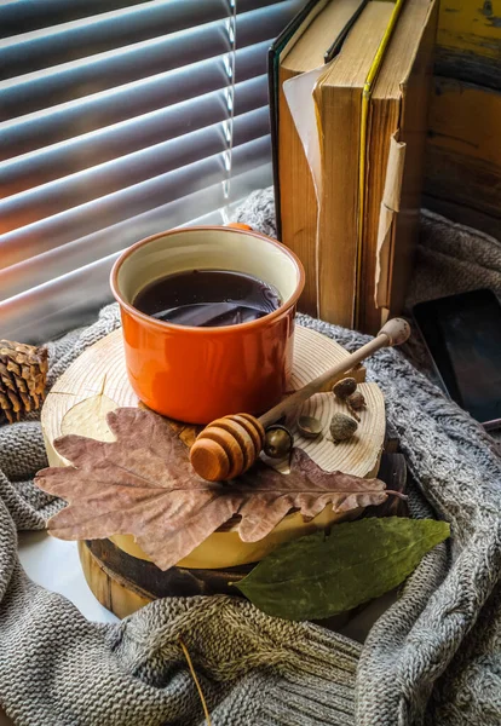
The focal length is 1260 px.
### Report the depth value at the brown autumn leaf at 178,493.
Close to 540 millimetres.

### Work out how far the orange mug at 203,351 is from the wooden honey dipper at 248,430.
Around 39 millimetres.

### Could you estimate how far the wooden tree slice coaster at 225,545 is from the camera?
It's 537 millimetres away.

